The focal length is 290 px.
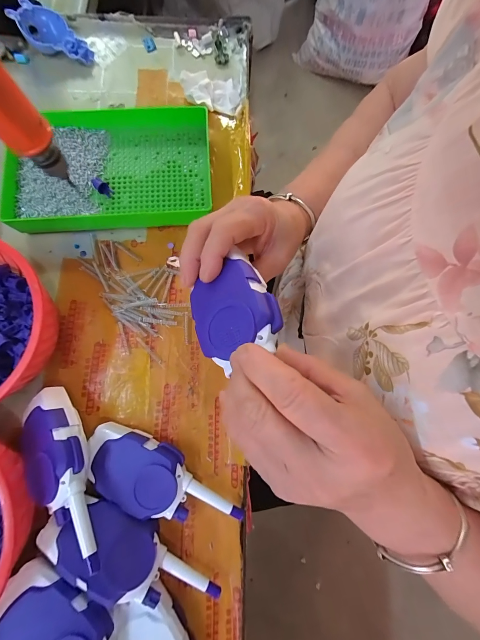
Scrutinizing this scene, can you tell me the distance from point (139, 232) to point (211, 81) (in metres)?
0.242

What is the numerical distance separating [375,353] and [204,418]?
200 millimetres

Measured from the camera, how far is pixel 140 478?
0.910 ft

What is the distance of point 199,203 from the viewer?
365 millimetres

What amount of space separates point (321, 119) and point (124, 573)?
5.091ft

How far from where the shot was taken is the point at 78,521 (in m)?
0.240

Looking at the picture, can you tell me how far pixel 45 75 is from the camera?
16.32 inches

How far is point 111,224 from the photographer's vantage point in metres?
0.347

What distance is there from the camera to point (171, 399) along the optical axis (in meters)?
0.326

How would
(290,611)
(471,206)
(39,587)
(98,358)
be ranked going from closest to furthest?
(471,206), (39,587), (98,358), (290,611)

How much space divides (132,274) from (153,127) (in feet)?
0.648

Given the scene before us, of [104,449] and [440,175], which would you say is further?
[104,449]

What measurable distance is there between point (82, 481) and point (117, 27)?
602 millimetres

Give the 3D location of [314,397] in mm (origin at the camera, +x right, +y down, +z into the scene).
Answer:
(34, 36, 132)

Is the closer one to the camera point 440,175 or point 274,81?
point 440,175

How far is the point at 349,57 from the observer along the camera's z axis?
1.126m

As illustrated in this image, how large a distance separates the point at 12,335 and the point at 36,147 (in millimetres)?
196

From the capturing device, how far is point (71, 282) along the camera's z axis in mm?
352

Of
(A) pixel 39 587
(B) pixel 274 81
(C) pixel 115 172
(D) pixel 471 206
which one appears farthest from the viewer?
(B) pixel 274 81

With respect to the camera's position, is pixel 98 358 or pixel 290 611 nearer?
pixel 98 358

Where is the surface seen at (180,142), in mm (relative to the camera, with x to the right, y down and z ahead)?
(-80, -236, 382)

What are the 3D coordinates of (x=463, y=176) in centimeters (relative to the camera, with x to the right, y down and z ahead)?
(12.8, -8.3, 16.5)

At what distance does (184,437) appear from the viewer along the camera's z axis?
319 millimetres
